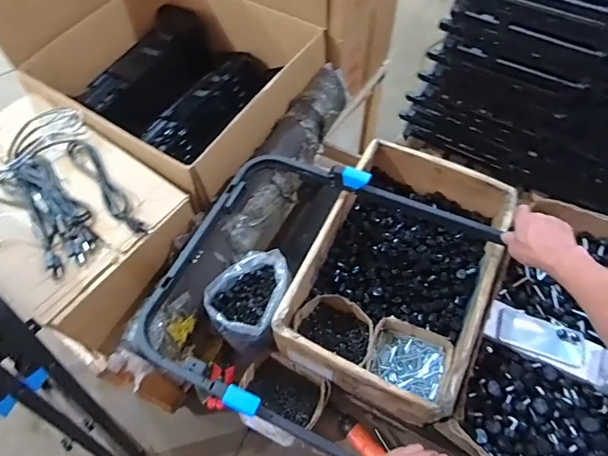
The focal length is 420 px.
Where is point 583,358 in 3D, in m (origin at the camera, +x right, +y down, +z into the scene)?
(0.547, 0.256, 0.818)

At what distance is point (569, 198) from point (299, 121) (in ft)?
4.471

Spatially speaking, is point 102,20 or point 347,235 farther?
point 102,20

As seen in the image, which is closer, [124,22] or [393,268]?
[393,268]

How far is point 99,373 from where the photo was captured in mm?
961

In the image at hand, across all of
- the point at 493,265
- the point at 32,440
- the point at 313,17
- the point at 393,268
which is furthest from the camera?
the point at 32,440

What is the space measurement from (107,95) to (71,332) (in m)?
0.640

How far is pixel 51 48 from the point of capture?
1.071m

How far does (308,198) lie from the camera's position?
4.017ft

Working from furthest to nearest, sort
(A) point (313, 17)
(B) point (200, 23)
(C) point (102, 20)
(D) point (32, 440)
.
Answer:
(D) point (32, 440)
(B) point (200, 23)
(C) point (102, 20)
(A) point (313, 17)

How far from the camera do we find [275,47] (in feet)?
3.873

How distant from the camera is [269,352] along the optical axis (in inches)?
34.83

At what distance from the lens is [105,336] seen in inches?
32.91

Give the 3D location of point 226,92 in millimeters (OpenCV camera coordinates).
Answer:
(-220, -385, 1182)

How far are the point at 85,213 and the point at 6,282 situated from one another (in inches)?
7.42

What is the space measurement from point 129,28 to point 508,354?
51.28 inches

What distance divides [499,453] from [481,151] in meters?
1.408

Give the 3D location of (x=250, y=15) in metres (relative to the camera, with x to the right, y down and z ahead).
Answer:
(-0.145, -0.579, 1.133)

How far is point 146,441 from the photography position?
143.5 cm

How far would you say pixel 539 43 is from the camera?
1350mm

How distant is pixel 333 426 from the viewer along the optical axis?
0.866 metres

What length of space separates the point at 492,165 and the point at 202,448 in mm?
1644
